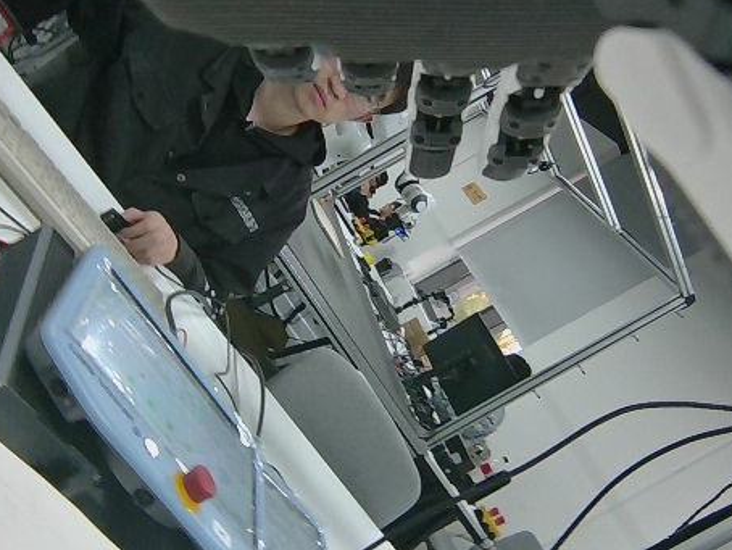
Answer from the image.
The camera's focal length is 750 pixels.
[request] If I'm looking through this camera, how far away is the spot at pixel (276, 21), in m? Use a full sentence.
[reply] The distance between the lens and the spot at pixel (276, 21) is 0.094 m.
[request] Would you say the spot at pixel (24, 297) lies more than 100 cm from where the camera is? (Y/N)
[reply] N
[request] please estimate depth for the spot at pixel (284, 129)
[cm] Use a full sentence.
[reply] Seen from the camera, the spot at pixel (284, 129) lies at a depth of 128.6 cm.
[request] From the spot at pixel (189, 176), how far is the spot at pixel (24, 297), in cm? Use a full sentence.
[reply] The 3D distance between the spot at pixel (189, 176) and the spot at pixel (24, 297) comes to 67.7 cm.
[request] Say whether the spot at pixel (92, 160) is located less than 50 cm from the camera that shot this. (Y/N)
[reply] N
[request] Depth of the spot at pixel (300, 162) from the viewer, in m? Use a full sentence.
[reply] The spot at pixel (300, 162) lies at roughly 1.324 m from the camera.
